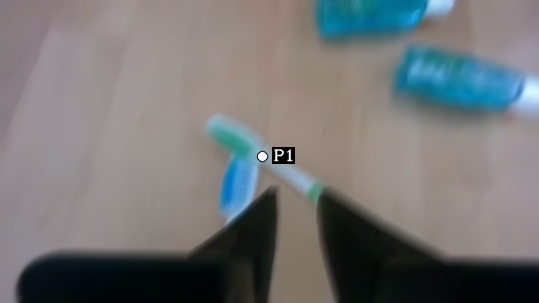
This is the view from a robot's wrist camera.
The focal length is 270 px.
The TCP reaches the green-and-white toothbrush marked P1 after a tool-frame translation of 16 mm to the left, 1 mm up and 49 mm forward.
